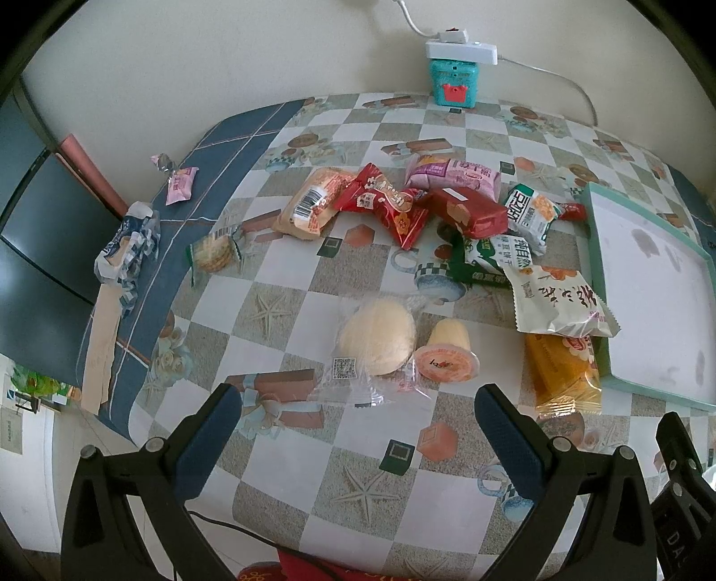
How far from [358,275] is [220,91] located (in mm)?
646

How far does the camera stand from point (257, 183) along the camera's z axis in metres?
0.351

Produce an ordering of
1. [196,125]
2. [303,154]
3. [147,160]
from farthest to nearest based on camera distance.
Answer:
1. [147,160]
2. [196,125]
3. [303,154]

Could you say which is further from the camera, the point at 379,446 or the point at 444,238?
the point at 444,238

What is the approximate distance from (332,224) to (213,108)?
60.7cm

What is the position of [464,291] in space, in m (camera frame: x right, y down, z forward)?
(0.093, -0.013, 0.225)

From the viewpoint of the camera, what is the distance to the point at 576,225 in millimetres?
226

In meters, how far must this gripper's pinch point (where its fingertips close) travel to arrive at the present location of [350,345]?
0.056

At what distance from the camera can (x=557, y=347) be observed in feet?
0.493

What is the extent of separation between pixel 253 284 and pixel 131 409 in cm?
23.1

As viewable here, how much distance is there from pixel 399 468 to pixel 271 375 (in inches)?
5.18

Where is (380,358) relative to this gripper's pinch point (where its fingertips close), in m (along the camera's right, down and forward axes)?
(0.016, -0.001, 0.048)

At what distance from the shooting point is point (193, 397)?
0.231 meters

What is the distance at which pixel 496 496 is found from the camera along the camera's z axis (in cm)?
14.8

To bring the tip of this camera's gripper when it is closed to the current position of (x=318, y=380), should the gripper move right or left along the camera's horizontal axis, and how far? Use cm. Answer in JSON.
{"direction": "left", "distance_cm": 3.1}

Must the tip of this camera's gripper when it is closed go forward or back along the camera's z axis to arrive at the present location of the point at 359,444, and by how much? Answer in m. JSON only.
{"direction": "forward", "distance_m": 0.058}

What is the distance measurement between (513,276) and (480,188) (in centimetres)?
11.3

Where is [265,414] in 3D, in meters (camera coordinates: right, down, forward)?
(-0.077, 0.092, 0.212)

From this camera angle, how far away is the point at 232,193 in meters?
0.356

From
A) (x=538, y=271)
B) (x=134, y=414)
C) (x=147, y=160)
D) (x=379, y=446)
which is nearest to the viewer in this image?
(x=538, y=271)

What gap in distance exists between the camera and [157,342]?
271mm

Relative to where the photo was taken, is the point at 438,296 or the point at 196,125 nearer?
the point at 438,296

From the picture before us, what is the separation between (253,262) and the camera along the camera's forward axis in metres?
0.286

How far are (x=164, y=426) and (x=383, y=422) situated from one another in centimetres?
23.2

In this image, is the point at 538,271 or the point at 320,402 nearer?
the point at 538,271

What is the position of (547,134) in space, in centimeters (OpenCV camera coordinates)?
(31.0, -28.1, 29.7)

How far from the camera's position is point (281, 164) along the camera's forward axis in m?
0.360
